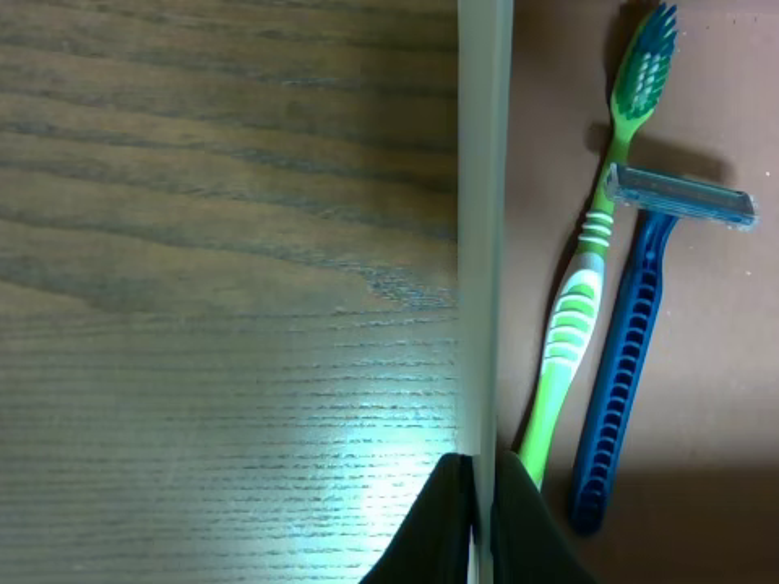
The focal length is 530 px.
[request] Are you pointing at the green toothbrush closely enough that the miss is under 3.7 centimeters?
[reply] No
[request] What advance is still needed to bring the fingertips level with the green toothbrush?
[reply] Something like 8.2 centimeters.
